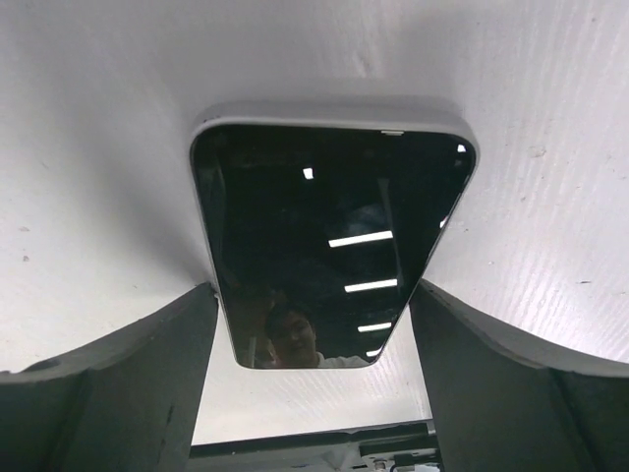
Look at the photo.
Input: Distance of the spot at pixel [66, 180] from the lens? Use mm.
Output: 107 mm
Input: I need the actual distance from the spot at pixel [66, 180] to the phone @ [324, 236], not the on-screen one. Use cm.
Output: 7.5 cm
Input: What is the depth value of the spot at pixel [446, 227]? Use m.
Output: 0.119 m
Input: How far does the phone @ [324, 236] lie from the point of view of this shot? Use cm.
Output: 11.3 cm
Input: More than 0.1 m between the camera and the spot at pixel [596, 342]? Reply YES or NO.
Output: YES
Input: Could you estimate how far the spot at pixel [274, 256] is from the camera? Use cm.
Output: 11.9 cm
